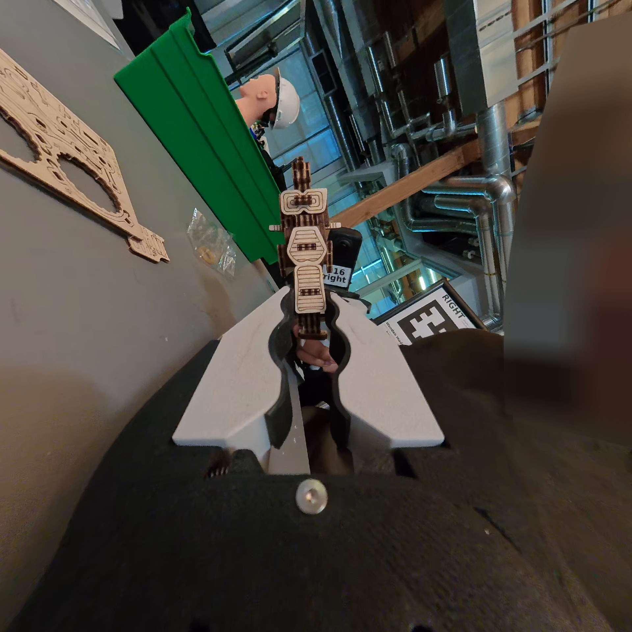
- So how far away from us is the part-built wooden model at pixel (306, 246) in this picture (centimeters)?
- 13.3 cm.
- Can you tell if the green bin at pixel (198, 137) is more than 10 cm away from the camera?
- Yes.
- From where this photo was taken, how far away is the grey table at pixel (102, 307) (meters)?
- 0.119 m.
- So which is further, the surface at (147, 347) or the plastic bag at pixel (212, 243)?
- The plastic bag at pixel (212, 243).
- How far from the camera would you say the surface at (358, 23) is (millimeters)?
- 3476 mm.
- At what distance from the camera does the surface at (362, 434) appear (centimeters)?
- 6.9 cm.
